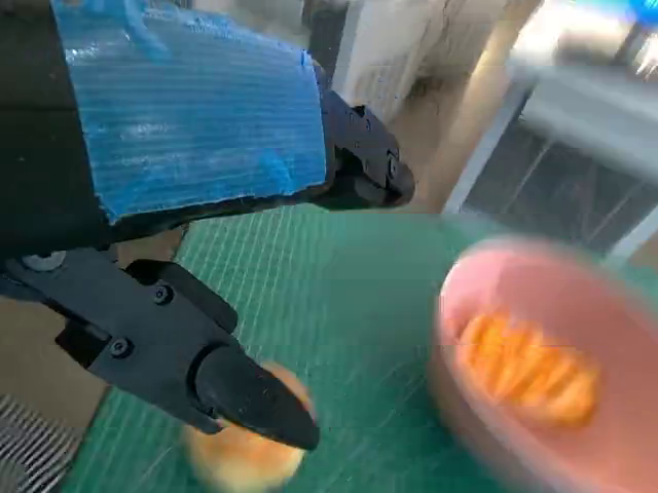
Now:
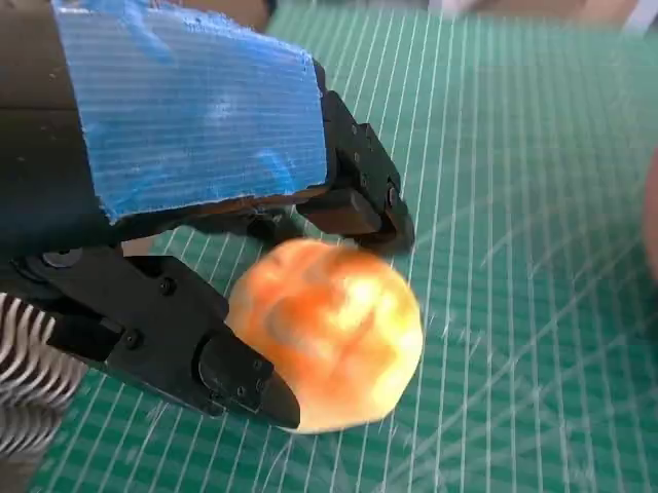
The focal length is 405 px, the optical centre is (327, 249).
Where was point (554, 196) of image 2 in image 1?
[366, 355]
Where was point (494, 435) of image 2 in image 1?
out of view
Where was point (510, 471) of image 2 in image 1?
out of view
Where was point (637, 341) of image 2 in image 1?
[403, 449]
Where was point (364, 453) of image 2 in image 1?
out of view
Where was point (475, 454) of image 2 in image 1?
out of view
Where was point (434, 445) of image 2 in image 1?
out of view
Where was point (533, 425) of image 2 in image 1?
out of view
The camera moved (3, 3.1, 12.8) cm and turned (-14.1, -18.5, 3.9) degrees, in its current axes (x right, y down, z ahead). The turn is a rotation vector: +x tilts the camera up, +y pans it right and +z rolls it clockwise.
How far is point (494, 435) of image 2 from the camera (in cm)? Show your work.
In image 1: out of view, so can't triangulate
Depth ~ 15.9 cm
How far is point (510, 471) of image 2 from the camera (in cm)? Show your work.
In image 1: out of view, so can't triangulate
Depth ~ 15.3 cm
